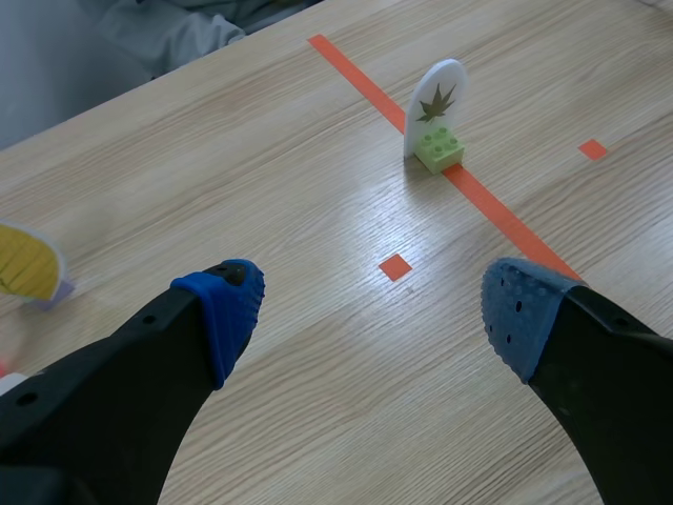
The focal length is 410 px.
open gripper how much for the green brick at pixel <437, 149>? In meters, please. 0.036 m
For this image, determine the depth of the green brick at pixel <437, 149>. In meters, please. 0.368 m
